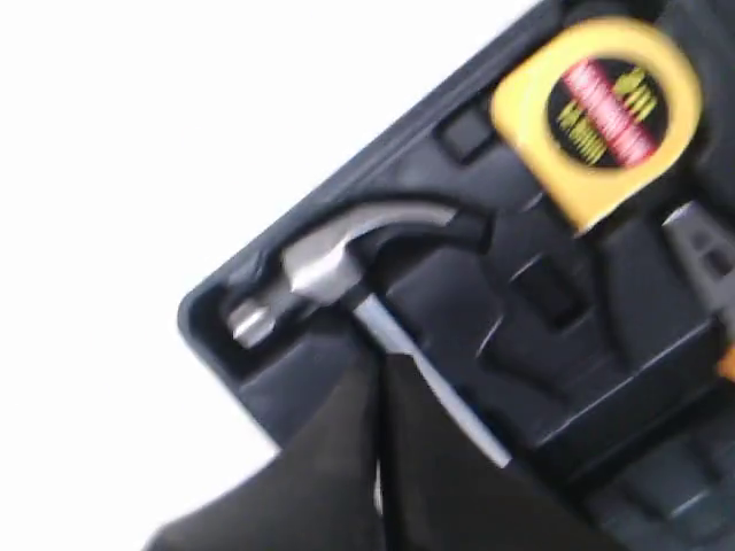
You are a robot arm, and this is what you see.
Looking at this photo, what's the depth of the spot at 97,243? Roughly is fine.
22 cm from the camera.
For the log: distance between the spot at 167,170 and the spot at 97,243? Roughly is fine.
About 4 cm.
which one is more distant the spot at 582,242 or the spot at 343,440
It's the spot at 582,242.
So how far away from us is the spot at 167,170 in this picture? Roughly is fine.
Depth: 21 cm.
